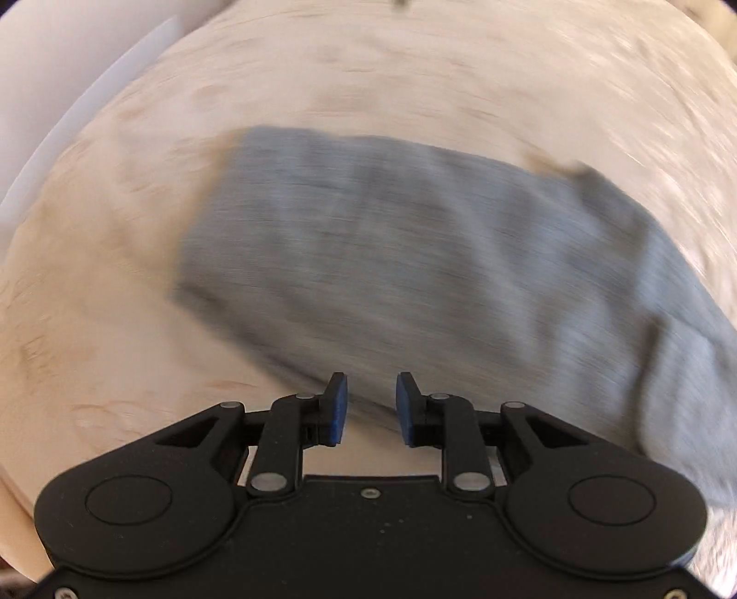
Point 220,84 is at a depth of 33.8 centimetres.
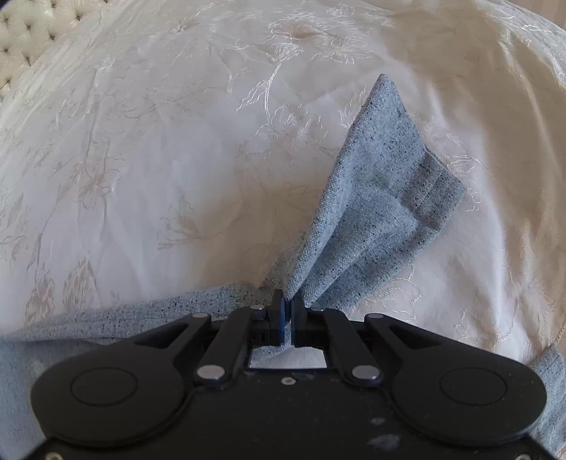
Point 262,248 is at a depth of 20.1 centimetres.
